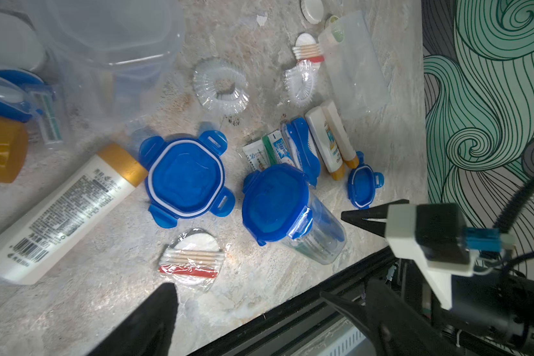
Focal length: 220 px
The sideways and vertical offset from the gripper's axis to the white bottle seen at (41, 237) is 181 millimetres left and 36 millimetres down.
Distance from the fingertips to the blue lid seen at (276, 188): 142 millimetres.
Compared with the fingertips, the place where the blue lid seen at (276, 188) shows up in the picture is higher.
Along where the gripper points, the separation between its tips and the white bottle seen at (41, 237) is 67 millimetres.
